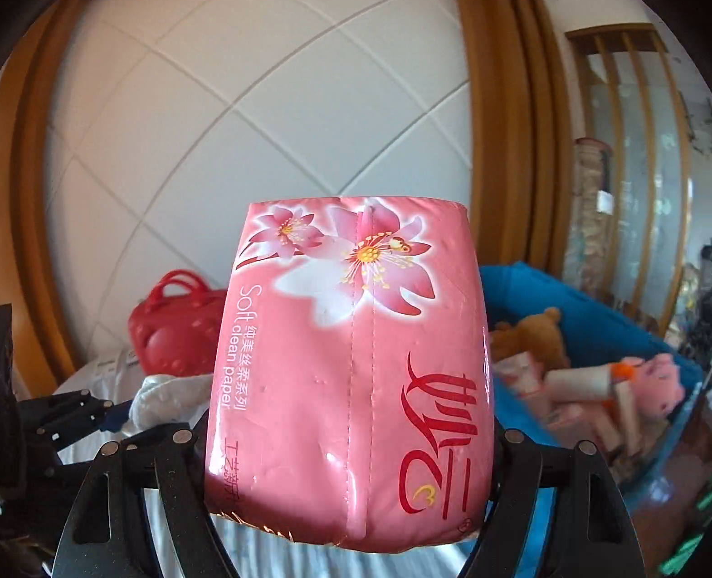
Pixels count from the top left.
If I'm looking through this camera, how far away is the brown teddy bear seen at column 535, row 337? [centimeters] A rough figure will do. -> 44 cm
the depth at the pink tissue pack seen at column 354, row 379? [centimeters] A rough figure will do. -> 8 cm
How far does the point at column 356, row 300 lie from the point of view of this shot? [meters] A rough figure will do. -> 0.09 m
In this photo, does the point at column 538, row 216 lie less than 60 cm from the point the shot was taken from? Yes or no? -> no
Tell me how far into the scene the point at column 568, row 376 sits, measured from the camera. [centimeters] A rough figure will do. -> 28 cm
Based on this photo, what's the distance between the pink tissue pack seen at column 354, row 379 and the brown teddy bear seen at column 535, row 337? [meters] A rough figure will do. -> 0.51 m
